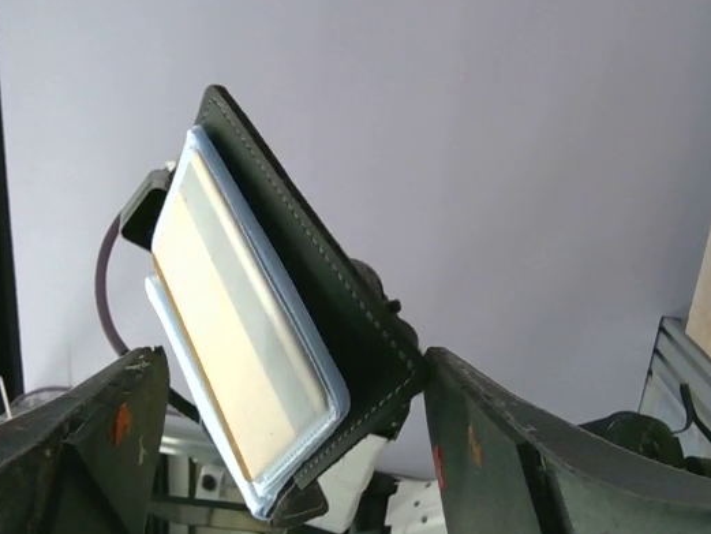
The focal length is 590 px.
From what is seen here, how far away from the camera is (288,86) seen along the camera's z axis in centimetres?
73.9

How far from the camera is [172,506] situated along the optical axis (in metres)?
0.777

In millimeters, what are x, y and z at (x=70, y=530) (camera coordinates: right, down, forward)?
(-43, 40, 84)

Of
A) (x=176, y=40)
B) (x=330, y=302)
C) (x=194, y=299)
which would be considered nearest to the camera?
(x=330, y=302)

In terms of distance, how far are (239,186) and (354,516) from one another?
1.593 feet

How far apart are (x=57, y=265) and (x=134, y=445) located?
2.778ft

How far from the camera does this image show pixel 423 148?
73.7 cm

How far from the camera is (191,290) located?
0.191m

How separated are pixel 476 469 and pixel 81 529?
2.63 inches

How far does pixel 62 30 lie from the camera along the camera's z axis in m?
0.760

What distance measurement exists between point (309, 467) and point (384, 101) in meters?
0.626

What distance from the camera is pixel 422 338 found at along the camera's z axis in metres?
0.802

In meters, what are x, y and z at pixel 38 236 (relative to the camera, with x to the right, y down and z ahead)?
(-0.476, -0.045, 0.849)

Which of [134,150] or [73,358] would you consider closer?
[134,150]

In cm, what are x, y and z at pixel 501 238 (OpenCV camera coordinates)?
(18.0, -3.6, 75.3)

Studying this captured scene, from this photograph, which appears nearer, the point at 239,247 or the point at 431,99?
the point at 239,247

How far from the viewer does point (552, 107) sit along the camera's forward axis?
2.309 feet

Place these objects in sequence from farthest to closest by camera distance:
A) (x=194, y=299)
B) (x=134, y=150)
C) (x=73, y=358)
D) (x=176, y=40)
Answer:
(x=73, y=358) > (x=134, y=150) > (x=176, y=40) > (x=194, y=299)

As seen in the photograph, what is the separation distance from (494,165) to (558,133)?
8.0 centimetres

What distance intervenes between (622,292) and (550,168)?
0.587ft

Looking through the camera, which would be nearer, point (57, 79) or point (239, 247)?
point (239, 247)

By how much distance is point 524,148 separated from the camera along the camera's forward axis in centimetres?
72.0

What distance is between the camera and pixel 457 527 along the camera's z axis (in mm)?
118
